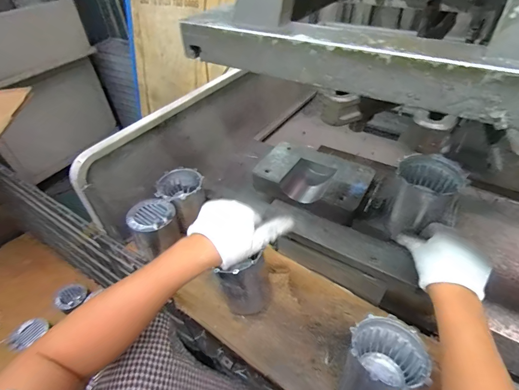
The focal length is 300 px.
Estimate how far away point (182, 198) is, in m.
0.61
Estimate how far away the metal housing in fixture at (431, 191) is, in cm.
48.2
